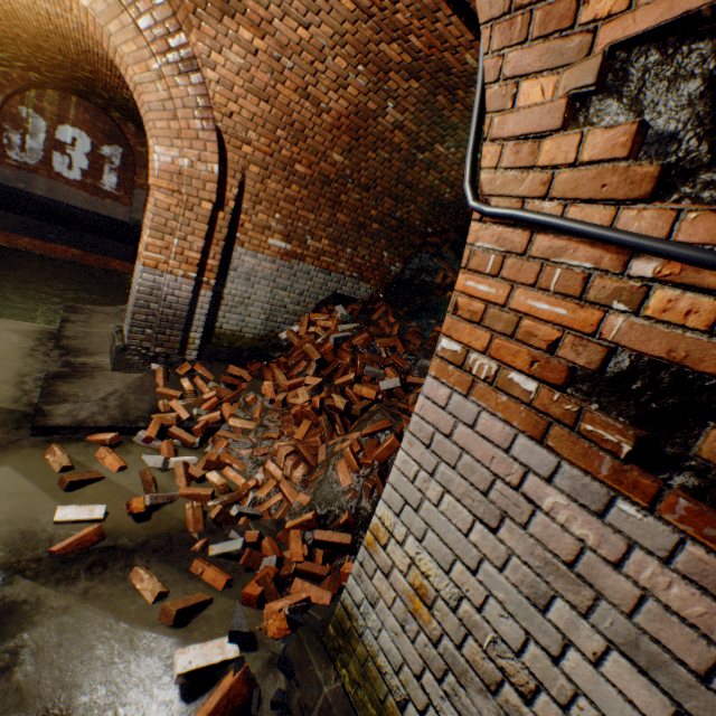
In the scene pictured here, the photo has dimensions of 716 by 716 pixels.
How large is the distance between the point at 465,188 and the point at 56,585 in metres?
3.24

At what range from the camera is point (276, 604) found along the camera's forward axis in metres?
2.30

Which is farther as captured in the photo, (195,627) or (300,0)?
(300,0)

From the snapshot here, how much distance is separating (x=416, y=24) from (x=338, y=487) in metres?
4.22

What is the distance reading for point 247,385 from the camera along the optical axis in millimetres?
5023

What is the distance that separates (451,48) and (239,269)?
3703mm

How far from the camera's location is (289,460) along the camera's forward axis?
12.3ft

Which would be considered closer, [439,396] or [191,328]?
[439,396]

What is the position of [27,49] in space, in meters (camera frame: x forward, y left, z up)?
(9.52, 8.79, 8.19)

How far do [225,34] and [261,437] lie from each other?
14.0 ft

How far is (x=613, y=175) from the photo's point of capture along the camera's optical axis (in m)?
1.00

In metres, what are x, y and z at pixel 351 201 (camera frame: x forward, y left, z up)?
(5.73, 0.10, 2.50)

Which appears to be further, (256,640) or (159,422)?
(159,422)

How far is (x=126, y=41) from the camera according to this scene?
375cm

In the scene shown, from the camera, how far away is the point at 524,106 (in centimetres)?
120

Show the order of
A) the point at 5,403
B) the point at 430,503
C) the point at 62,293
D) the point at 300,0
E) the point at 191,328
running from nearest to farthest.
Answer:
the point at 430,503 < the point at 300,0 < the point at 5,403 < the point at 191,328 < the point at 62,293

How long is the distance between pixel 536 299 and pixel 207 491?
11.3 ft

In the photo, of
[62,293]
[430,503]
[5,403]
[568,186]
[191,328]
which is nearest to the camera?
[568,186]

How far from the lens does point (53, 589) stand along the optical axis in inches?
87.7

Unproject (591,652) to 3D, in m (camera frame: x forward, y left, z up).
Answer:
(1.00, -0.65, -0.82)

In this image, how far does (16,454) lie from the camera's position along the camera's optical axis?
327 centimetres

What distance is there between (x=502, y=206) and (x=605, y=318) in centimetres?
55

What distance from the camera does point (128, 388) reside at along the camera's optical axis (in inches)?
179
